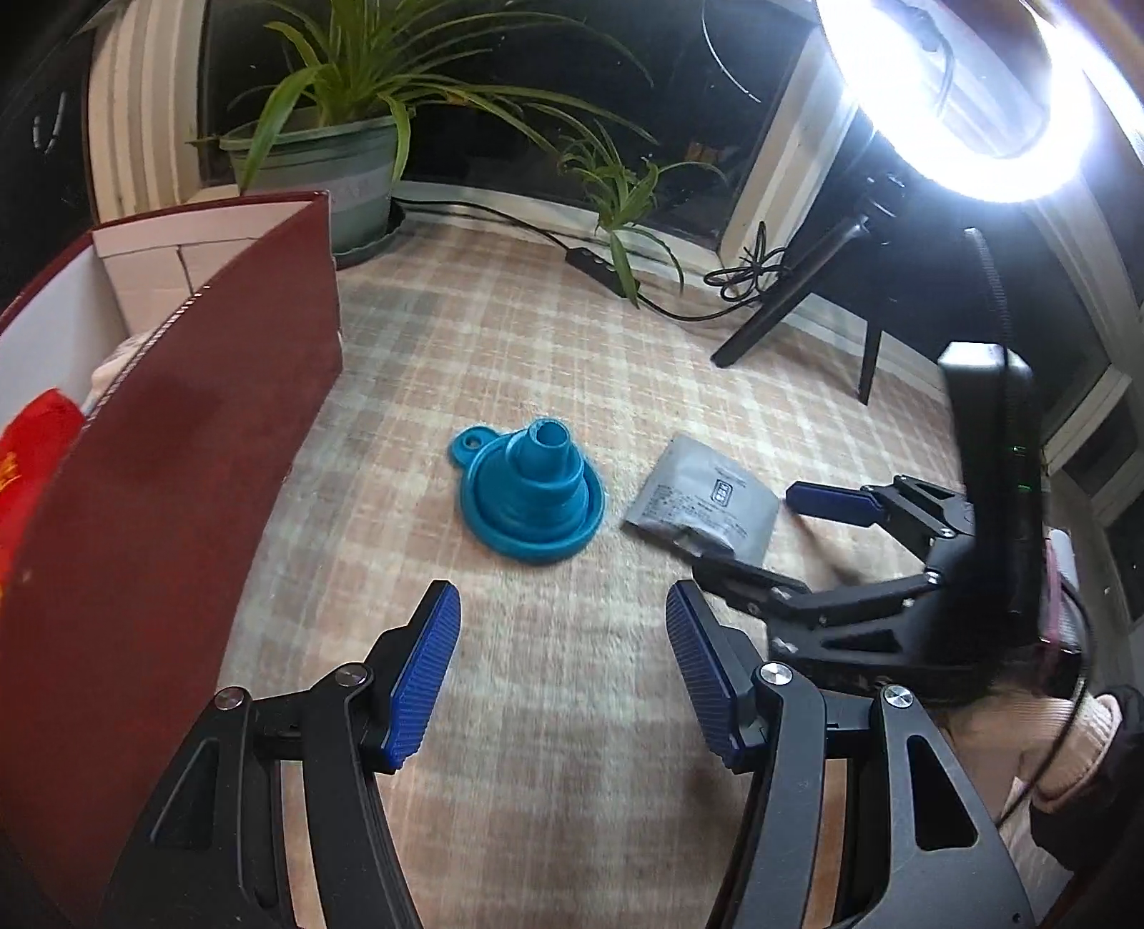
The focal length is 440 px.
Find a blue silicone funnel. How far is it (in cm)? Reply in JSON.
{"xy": [530, 492], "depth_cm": 16.5}
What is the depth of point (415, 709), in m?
0.076
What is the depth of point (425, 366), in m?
0.229
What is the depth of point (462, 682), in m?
0.139
